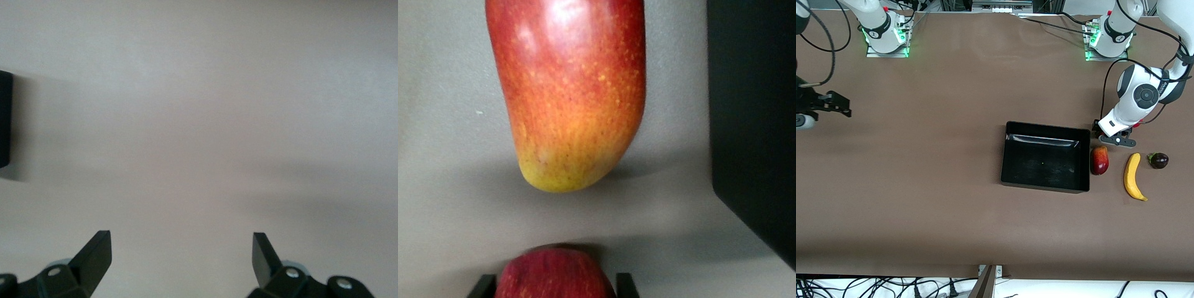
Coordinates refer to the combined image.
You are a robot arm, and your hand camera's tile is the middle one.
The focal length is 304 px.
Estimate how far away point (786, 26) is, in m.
0.088
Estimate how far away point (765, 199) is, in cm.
11.0
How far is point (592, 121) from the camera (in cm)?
11.2
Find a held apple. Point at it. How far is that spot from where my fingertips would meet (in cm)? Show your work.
Where the fingertips would meet: pixel (557, 287), depth ≈ 16.4 cm
Held apple: pixel (570, 85), depth ≈ 10.7 cm
Forward = object depth − fingertip depth = 10.7 − 16.4 = -5.7 cm
Right of the fingertips ≈ 0.8 cm
Down from the fingertips ≈ -9.3 cm
Distance = √(forward² + right² + down²) = √((-5.7)² + 0.8² + (-9.3)²) = 10.9 cm
